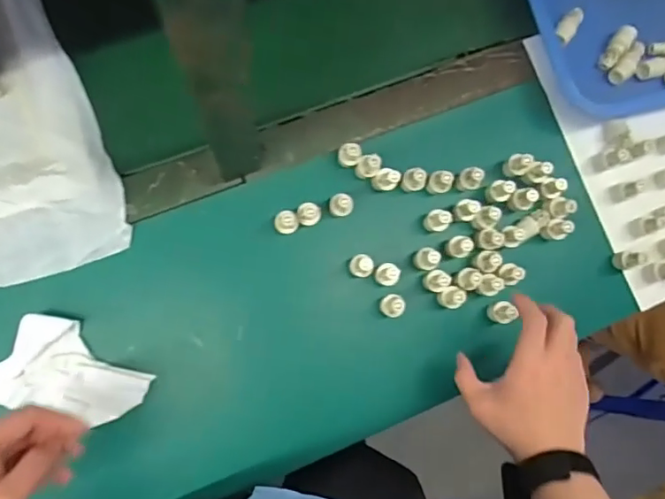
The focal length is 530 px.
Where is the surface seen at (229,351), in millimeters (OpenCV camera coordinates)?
(-114, 113, 585)

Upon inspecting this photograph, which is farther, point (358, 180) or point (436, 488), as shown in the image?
point (436, 488)

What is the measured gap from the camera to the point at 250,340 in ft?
1.931

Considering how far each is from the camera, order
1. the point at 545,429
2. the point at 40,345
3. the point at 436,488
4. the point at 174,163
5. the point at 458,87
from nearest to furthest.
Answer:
1. the point at 545,429
2. the point at 40,345
3. the point at 174,163
4. the point at 458,87
5. the point at 436,488

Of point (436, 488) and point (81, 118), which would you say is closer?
point (81, 118)

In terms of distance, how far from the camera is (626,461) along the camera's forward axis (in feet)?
4.706

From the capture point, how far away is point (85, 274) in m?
0.539

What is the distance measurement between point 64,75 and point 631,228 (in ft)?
2.177

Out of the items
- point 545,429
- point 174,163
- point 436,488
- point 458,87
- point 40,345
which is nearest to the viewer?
point 545,429

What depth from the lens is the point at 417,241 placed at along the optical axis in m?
0.606

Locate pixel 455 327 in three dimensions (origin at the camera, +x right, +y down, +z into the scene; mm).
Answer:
(140, 89, 601)

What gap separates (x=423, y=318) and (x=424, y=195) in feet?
0.464

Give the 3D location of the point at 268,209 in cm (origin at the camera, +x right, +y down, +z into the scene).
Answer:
(-7.1, -4.4, 58.3)

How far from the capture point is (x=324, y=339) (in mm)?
597

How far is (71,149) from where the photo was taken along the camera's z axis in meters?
0.543

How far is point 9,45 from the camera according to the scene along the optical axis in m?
0.549

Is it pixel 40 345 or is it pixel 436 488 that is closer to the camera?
pixel 40 345

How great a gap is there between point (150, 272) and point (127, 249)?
0.108 ft

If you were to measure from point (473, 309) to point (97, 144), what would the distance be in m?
0.447

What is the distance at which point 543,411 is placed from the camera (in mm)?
457

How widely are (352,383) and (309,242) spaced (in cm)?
16.5

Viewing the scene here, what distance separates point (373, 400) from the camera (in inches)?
23.28

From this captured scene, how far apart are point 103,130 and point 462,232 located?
41.1 centimetres
